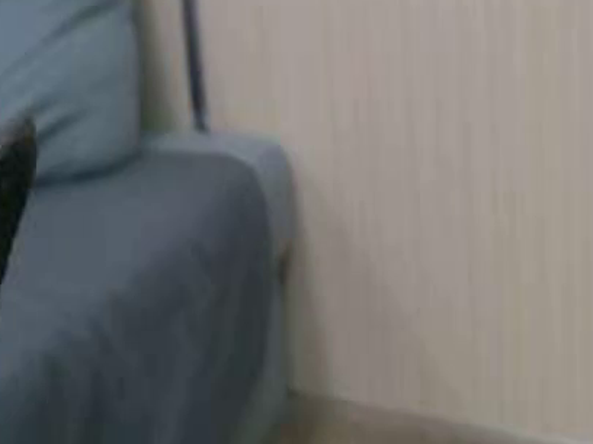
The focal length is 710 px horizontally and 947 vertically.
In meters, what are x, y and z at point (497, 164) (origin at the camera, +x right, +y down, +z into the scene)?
(0.224, -0.049, 0.795)

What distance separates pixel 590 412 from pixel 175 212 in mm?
494

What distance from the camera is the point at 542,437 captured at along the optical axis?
2.834 ft

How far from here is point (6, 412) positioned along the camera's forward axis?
504 mm

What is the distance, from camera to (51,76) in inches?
32.33

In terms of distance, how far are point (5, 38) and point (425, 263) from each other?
538 mm

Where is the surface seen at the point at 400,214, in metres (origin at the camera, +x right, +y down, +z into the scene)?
(0.126, -0.009, 0.866)

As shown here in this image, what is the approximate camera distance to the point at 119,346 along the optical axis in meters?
0.609

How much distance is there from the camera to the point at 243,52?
90.4cm

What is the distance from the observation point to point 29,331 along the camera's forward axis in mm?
552

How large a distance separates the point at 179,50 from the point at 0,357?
0.484 m

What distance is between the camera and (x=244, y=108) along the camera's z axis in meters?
0.926

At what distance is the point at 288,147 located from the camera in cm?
91.2

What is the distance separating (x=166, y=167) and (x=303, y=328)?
0.859 feet

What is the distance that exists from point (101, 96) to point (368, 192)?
1.102ft

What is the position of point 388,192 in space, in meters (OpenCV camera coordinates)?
(0.112, -0.028, 0.866)

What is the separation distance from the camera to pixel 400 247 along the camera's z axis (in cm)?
87.9

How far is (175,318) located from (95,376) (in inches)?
4.55
